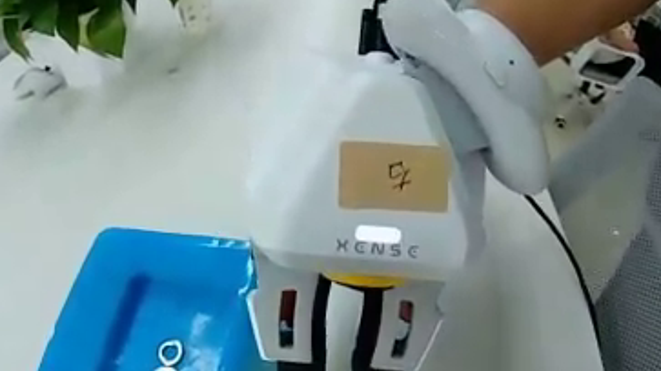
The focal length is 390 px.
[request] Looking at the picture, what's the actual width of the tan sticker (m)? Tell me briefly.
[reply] Close to 0.015m.
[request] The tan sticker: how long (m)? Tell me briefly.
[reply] It comes to about 0.026m.
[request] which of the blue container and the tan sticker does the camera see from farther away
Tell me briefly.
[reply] I think the blue container.
